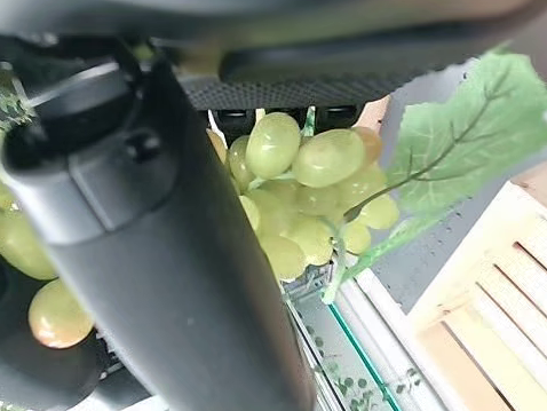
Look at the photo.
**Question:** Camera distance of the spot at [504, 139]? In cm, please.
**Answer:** Roughly 13.8cm from the viewpoint.

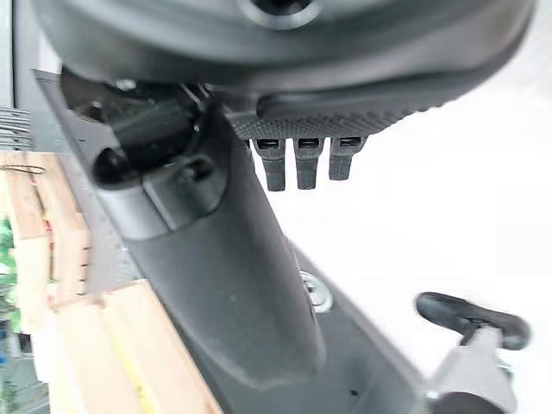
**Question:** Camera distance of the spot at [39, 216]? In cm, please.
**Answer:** Roughly 66.3cm from the viewpoint.

